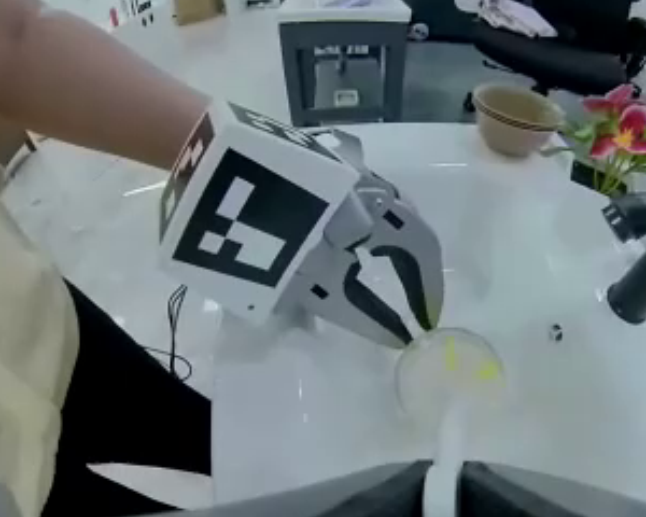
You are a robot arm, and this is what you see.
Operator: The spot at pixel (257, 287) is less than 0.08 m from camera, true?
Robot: no
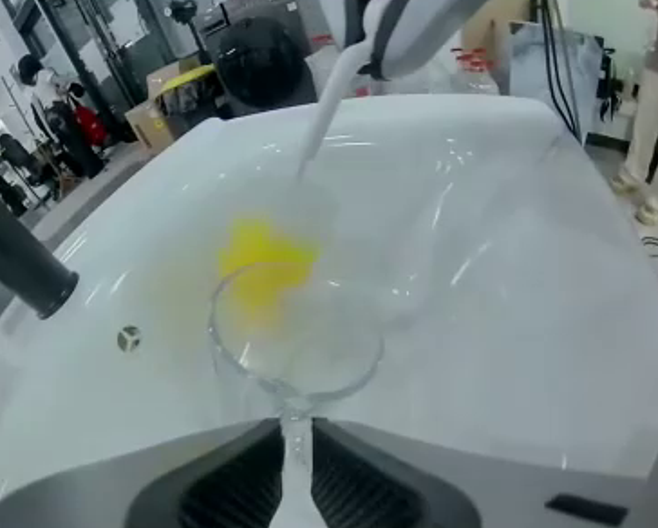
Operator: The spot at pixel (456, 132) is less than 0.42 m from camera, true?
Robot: yes
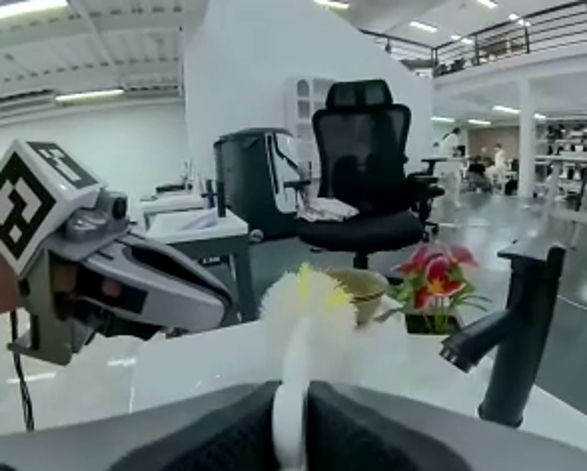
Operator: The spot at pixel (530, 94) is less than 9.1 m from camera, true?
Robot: yes
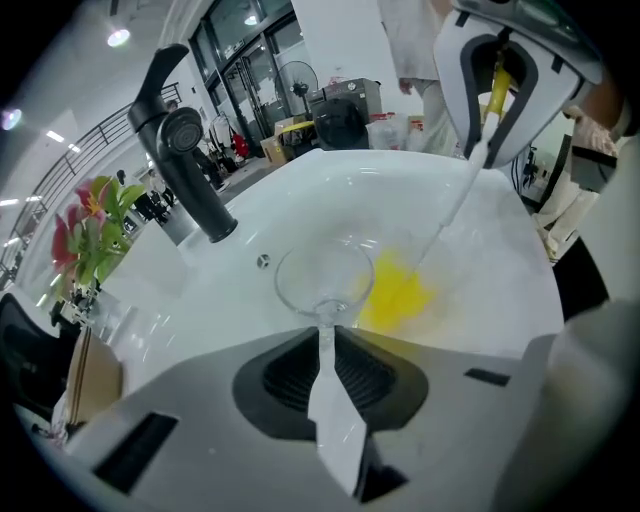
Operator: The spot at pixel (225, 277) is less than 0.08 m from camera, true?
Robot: no
